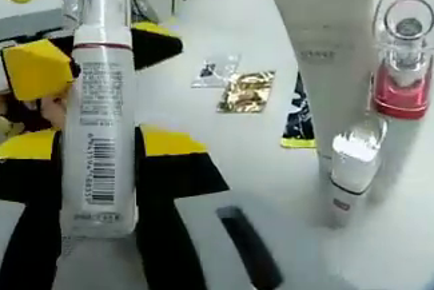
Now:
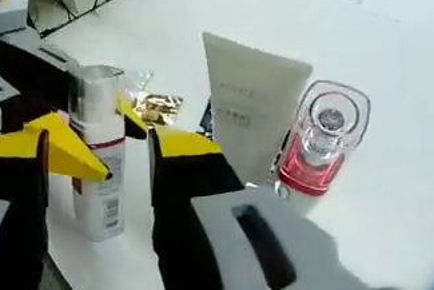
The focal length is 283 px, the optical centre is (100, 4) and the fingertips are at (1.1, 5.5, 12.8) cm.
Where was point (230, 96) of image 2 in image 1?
[307, 36]
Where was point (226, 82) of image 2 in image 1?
[299, 22]
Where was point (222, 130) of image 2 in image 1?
[310, 76]
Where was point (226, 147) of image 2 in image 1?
[318, 95]
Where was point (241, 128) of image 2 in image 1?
[326, 67]
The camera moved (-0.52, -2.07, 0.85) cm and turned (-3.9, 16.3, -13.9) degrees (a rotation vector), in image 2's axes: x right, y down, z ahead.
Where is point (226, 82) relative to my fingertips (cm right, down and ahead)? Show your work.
Match in image 1: (299, 22)
Lens distortion: noticeable, but triangulation still works here
Corrected for the turn = (299, 22) rotated by (3.9, -16.3, 13.9) degrees = (190, 33)
Shift in y = 33 - 82 = -49 px
Pixels from centre = 33 - 4 = 29 px
Depth = (focal length × move down - pixels from centre × move ahead) / shift = (283 × (-2.07) - 29 × 0.85) / (-49) = (-585.81 - 24.65) / (-49) = -610.46 / (-49) = 12.5 cm
Right of the camera ≈ 6.2 cm
Down from the camera ≈ 3.8 cm
From the fingertips = (right, down, depth) - fingertips = (6.2, 3.8, 12.5) - (1.1, 5.5, 12.8) = (5.1, -1.7, -0.3) cm
Between the fingers? no
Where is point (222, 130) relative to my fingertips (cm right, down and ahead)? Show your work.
Match in image 1: (310, 76)
Lens distortion: too large to triangulate
Depth ≈ 14.7 cm
Right of the camera ≈ 7.4 cm
Down from the camera ≈ 7.6 cm
From the fingertips = (right, down, depth) - fingertips = (7.4, 7.6, 14.7) - (1.1, 5.5, 12.8) = (6.3, 2.1, 1.9) cm
Between the fingers? no
